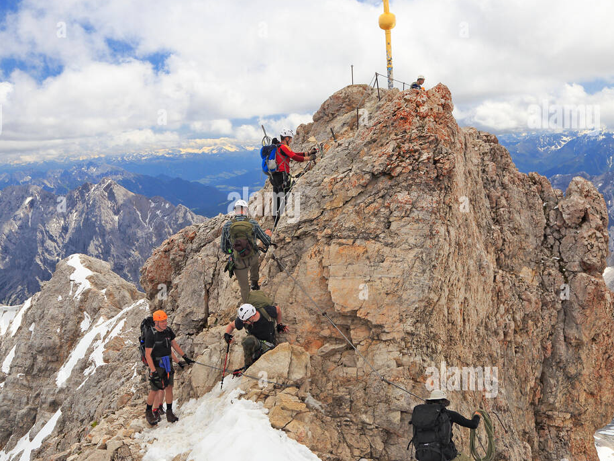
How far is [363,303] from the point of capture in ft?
48.1

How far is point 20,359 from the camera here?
177 feet

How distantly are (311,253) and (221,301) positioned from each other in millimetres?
5877

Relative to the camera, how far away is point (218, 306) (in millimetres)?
19335

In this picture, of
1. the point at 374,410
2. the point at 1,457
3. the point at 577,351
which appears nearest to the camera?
the point at 374,410

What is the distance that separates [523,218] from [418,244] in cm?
1183

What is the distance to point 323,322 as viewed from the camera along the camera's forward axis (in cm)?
1530

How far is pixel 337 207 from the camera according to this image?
1627cm

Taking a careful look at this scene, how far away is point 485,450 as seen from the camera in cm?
1530

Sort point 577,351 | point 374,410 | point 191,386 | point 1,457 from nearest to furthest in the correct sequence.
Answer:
point 374,410, point 191,386, point 577,351, point 1,457

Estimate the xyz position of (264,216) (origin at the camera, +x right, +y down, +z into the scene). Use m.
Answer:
(-2.11, -0.67, 20.42)

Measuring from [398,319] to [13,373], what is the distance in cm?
5939

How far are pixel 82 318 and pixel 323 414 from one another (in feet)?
182

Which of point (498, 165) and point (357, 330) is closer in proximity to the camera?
point (357, 330)

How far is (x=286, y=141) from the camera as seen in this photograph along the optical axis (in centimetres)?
2051

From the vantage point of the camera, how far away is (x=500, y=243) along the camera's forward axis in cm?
2209

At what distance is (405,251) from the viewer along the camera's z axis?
48.6ft

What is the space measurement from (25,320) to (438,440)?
7232 centimetres

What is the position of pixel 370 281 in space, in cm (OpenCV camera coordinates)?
(213, 178, 1473)

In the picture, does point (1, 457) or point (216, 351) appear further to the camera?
point (1, 457)

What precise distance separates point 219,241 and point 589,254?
19.4m

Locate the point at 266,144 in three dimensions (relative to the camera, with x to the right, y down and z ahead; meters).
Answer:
(-1.96, -4.11, 19.94)

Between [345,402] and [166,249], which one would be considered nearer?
[345,402]
